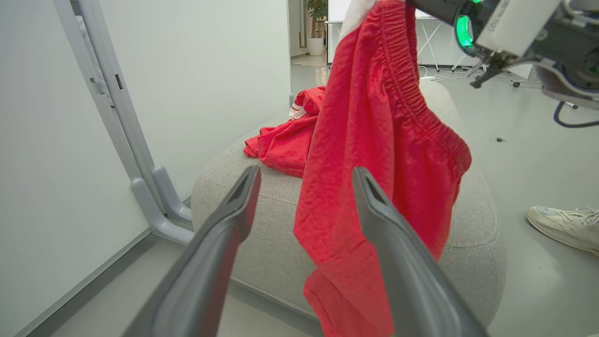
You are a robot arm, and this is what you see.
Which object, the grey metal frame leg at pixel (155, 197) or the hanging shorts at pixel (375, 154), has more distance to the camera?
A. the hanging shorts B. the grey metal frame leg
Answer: B. the grey metal frame leg
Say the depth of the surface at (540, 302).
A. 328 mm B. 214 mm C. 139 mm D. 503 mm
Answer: D. 503 mm
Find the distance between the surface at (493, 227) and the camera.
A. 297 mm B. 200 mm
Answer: A. 297 mm
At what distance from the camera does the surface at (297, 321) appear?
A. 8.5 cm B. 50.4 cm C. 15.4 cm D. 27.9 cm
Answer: B. 50.4 cm
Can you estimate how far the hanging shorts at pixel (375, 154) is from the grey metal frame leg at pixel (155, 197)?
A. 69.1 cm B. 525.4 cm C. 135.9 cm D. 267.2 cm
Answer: A. 69.1 cm
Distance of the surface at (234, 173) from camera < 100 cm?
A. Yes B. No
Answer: A. Yes
